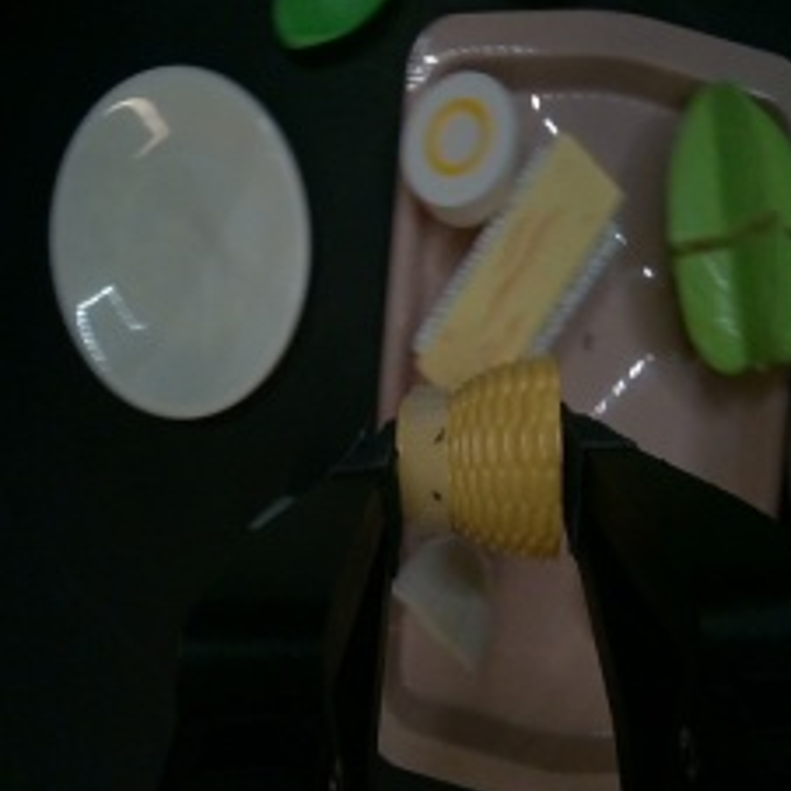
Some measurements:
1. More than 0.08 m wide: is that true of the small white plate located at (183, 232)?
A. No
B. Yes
B
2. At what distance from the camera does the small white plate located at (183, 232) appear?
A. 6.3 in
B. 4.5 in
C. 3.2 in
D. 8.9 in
D
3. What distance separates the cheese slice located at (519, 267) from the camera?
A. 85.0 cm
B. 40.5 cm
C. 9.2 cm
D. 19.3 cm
D
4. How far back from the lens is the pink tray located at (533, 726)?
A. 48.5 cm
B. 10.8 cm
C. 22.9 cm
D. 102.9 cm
C
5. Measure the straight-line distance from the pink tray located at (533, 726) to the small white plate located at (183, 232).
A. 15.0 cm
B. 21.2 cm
B
